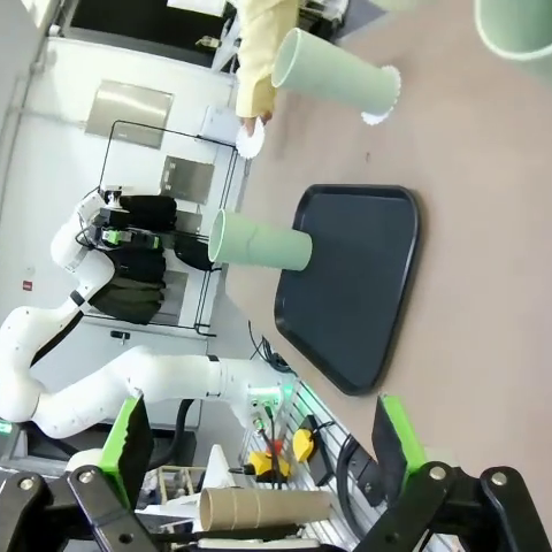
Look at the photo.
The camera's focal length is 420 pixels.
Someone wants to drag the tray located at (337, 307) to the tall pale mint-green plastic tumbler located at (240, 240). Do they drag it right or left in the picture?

left

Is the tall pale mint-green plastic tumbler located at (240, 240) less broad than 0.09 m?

yes

